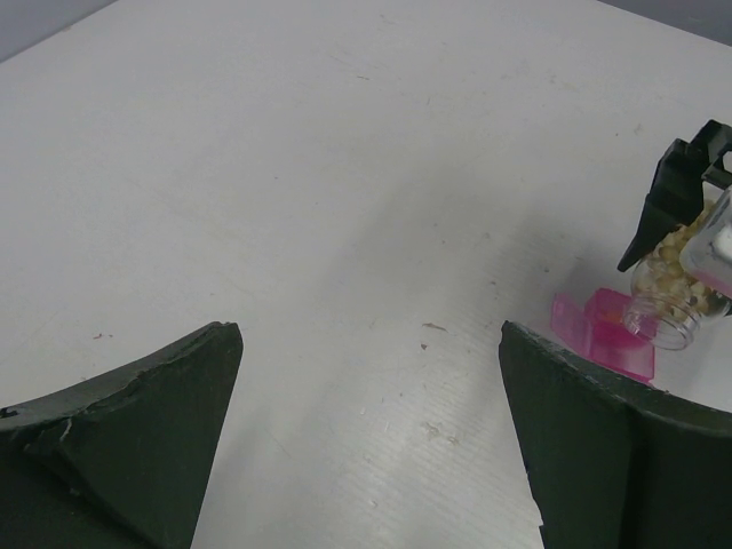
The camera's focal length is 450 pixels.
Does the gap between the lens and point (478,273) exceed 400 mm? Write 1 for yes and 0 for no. 0
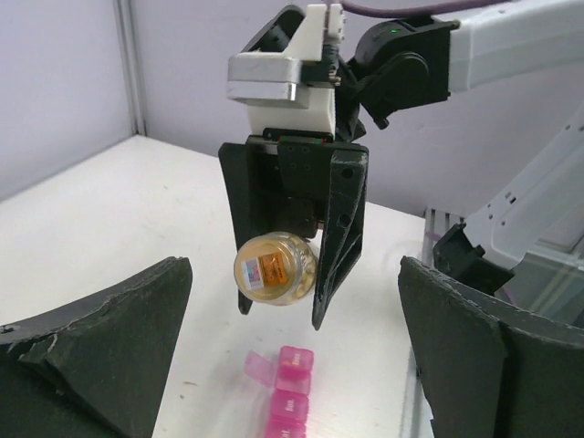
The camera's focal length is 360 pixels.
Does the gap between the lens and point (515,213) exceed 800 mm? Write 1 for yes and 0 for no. 0
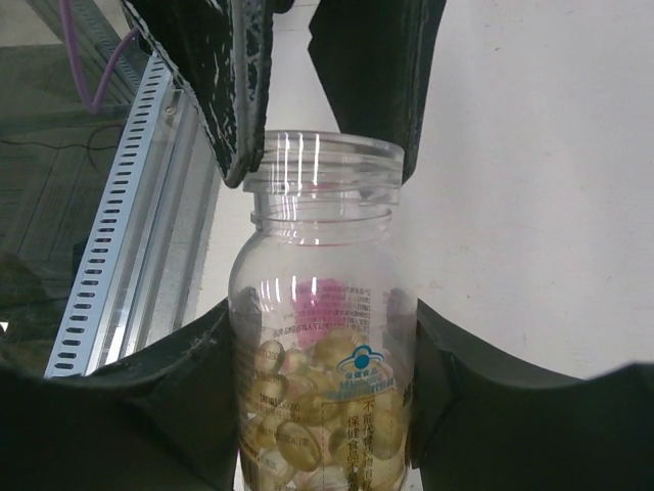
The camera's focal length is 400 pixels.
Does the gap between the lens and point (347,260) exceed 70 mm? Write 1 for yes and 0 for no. 1
